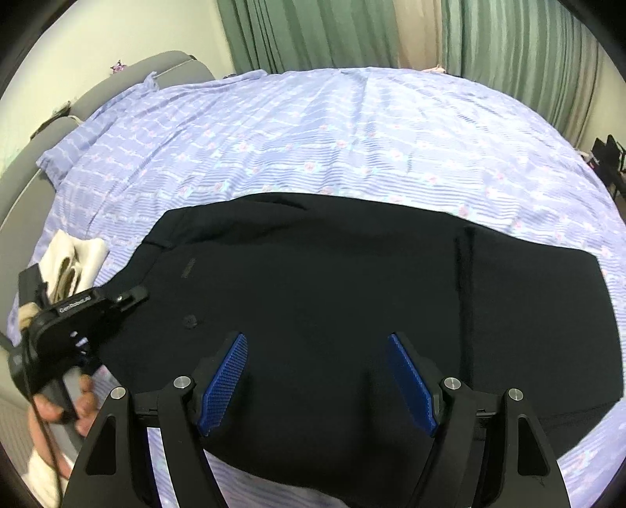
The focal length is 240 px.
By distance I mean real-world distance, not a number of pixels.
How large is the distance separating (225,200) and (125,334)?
21.6cm

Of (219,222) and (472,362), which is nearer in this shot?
(472,362)

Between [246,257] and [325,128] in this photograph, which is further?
[325,128]

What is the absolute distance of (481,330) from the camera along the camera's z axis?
162 mm

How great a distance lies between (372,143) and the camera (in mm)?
334

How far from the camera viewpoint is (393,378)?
0.153 metres

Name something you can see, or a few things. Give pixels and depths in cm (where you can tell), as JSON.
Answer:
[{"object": "folded cream cloth", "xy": [74, 257]}, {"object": "black pants", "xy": [333, 305], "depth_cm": 19.4}, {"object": "bed", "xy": [352, 129], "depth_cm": 36.7}, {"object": "back-pocket button", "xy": [191, 321], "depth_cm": 20.5}]

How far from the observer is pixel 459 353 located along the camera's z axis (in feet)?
0.509

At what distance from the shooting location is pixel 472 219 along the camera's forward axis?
23.6 cm

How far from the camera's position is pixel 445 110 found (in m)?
0.421

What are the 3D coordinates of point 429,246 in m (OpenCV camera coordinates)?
(0.108, -0.021, 0.213)

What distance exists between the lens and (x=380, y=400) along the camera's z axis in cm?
14.4

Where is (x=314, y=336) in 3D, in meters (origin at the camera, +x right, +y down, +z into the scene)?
(-0.001, 0.052, 0.181)

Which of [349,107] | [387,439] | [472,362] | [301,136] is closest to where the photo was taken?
[387,439]

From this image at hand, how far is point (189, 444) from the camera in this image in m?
0.045

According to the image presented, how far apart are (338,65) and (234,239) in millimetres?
1967

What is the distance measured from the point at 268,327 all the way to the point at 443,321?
0.467ft

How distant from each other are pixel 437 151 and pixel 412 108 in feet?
0.670
